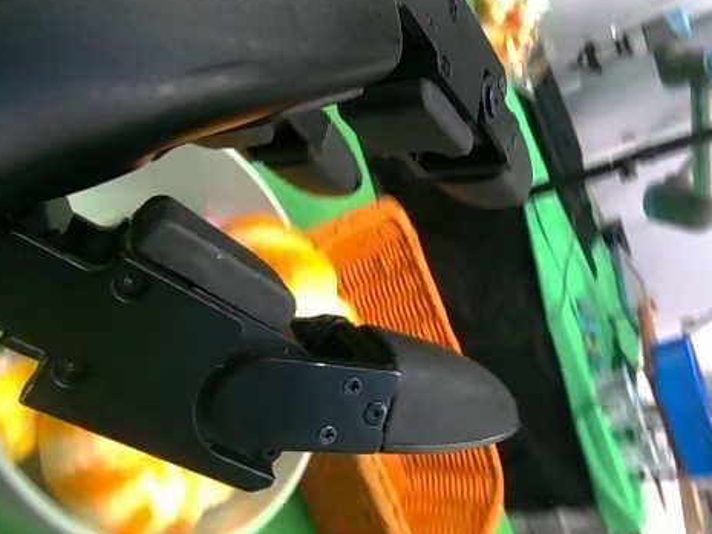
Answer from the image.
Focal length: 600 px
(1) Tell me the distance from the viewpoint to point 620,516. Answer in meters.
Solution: 1.032 m
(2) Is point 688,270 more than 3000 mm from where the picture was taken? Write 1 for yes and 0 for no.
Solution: 0
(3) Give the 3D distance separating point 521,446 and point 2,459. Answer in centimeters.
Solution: 99.0 cm
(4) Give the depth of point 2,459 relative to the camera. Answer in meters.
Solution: 0.193 m
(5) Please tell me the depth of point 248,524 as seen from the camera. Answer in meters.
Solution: 0.267 m
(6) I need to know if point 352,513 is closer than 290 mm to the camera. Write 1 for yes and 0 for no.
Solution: 0
